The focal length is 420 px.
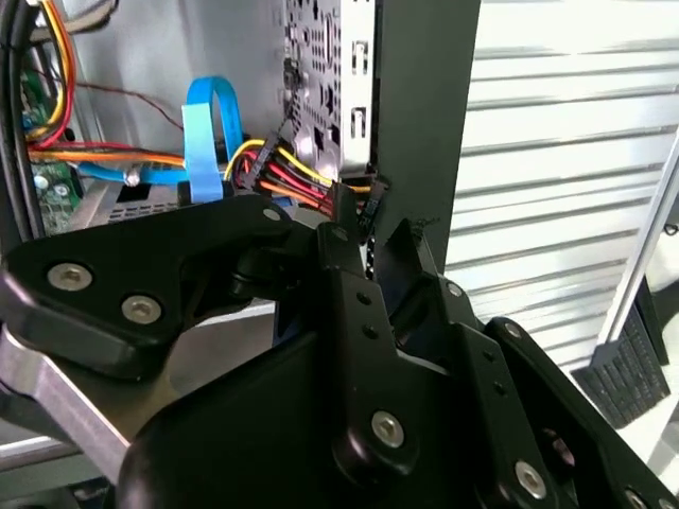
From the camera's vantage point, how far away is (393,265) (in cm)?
14.4

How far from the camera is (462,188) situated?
1.282ft

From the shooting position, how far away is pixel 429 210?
6.91 inches

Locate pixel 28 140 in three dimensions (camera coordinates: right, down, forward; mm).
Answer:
(-154, -55, 206)

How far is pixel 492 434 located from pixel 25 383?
78 millimetres

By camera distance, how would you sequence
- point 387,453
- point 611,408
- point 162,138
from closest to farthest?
point 387,453, point 162,138, point 611,408

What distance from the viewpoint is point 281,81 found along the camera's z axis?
0.295 metres

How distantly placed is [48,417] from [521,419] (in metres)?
0.085

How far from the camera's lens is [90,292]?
0.066m

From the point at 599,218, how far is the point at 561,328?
15.5cm

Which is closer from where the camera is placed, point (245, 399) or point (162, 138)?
point (245, 399)

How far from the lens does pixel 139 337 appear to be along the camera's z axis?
0.063 m

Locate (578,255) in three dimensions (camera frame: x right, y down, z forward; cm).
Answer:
(27.8, 0.4, 48.2)

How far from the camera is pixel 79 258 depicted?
0.070m

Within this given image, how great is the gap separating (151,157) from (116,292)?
185 millimetres

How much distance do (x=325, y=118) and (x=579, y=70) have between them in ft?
0.913

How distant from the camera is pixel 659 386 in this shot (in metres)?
0.855

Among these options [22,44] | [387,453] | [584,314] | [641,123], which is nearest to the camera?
[387,453]

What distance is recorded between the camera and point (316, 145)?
23.7cm

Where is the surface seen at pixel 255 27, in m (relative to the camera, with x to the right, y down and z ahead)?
(-0.055, -0.149, 0.275)

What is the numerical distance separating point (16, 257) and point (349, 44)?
11.6 cm

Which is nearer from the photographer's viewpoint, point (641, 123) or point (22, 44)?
point (22, 44)

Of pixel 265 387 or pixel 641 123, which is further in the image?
pixel 641 123
